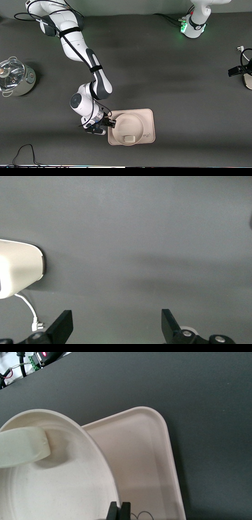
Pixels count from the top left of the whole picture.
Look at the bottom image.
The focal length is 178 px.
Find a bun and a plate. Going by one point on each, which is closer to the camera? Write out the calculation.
Bun: at (15, 449), depth: about 18.6 cm
Plate: at (49, 497), depth: about 21.4 cm
Depths: 18.6 < 21.4
Closer: bun
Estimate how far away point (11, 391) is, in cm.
34.0
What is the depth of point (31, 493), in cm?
22.4
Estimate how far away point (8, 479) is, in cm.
22.6
